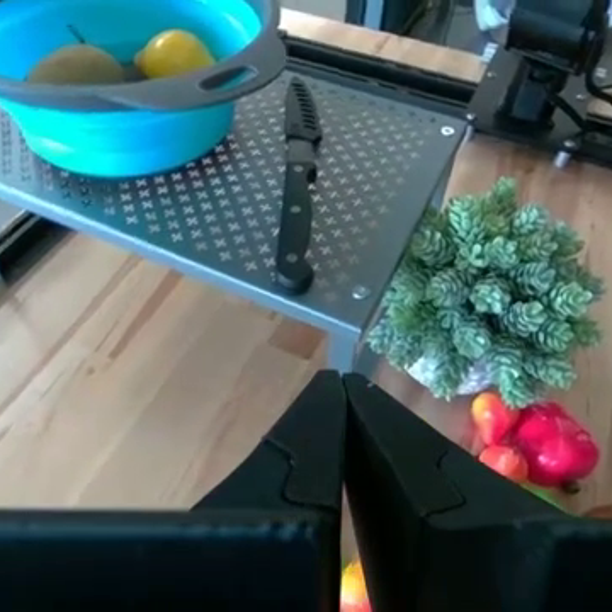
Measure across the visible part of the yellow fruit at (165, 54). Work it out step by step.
True size ~ 5.1 cm
Opposite edges: (134, 62), (204, 45)
Size in pixels = sqrt((204 - 134)**2 + (62 - 45)**2) = 72 px
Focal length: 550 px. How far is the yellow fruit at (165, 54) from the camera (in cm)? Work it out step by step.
Distance = focal length * true size / size in pixels = 550 * 5.1 / 72 = 39.0 cm
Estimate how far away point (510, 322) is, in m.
0.31
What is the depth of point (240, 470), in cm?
6.7
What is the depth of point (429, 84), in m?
0.67
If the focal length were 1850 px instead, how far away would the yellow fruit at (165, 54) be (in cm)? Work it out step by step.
Distance = focal length * true size / size in pixels = 1850 * 5.1 / 72 = 131.0 cm
